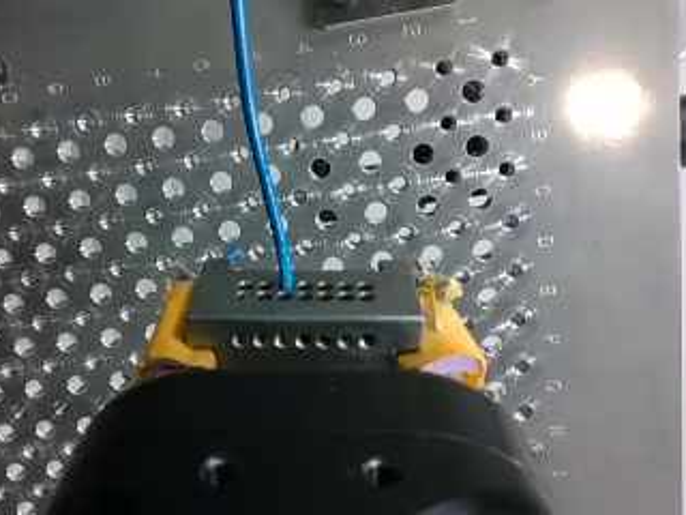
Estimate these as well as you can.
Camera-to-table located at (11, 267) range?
0.272 metres
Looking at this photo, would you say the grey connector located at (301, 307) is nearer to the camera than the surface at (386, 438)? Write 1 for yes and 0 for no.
0
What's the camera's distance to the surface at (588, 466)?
0.298 metres
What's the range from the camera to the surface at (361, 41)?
0.249 metres
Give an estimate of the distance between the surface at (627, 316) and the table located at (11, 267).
0.264 metres
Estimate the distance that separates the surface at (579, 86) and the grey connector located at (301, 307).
0.191 metres
